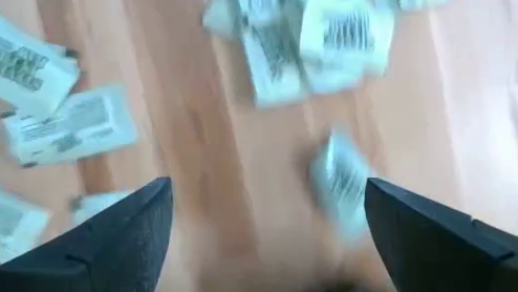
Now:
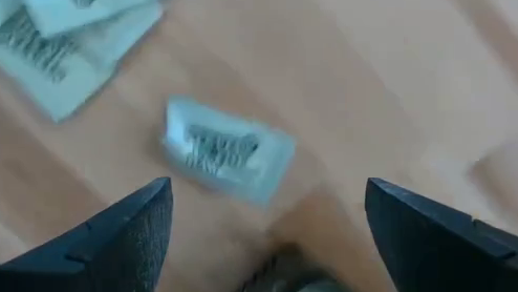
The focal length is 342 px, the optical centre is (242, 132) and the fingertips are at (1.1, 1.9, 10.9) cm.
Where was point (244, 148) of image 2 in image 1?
[360, 188]
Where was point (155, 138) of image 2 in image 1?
[309, 158]
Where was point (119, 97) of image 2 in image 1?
[302, 115]
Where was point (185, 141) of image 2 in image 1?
[330, 168]
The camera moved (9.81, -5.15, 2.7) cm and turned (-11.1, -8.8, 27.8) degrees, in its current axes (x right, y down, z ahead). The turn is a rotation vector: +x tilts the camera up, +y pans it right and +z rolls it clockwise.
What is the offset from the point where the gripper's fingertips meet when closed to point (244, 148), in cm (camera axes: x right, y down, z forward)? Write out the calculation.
In image 1: (360, 188)
Lens distortion: small
Without the rotation = (360, 188) rotated by (11.1, 8.8, -27.8) degrees = (419, 46)
Parallax in x = 419 − 244 = 175 px
Pixels from centre = 419 − 242 = 177 px
Depth = (focal length × move right − pixels from centre × move ahead) ÷ parallax = (342 × 9.81 − 177 × 2.7) ÷ 175 = (3355.02 − 477.9) ÷ 175 = 2877.12 ÷ 175 = 16.4 cm
Right of the camera = (x − centre x) × depth ÷ focal length = (244 − 242) × 16.4 ÷ 342 = 0.1 cm
Down from the camera = (y − centre y) × depth ÷ focal length = (148 − 132) × 16.4 ÷ 342 = 0.8 cm
Offset = (right, down, depth) − fingertips = (0.1, 0.8, 16.4) − (1.1, 1.9, 10.9) = (-1.0, -1.1, 5.5) cm
If I closed now, would that point be between the fingertips? no
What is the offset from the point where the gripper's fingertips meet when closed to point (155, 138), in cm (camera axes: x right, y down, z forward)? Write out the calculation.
In image 1: (309, 158)
Lens distortion: small
Without the rotation = (309, 158) rotated by (11.1, 8.8, -27.8) degrees = (353, 44)
Parallax in x = 353 − 155 = 198 px
Pixels from centre = 353 − 242 = 111 px
Depth = (focal length × move right − pixels from centre × move ahead) ÷ parallax = (342 × 9.81 − 111 × 2.7) ÷ 198 = (3355.02 − 299.7) ÷ 198 = 3055.32 ÷ 198 = 15.4 cm
Right of the camera = (x − centre x) × depth ÷ focal length = (155 − 242) × 15.4 ÷ 342 = -3.9 cm
Down from the camera = (y − centre y) × depth ÷ focal length = (138 − 132) × 15.4 ÷ 342 = 0.3 cm
Offset = (right, down, depth) − fingertips = (-3.9, 0.3, 15.4) − (1.1, 1.9, 10.9) = (-5.0, -1.6, 4.5) cm
If I closed now, would that point be between the fingertips? no
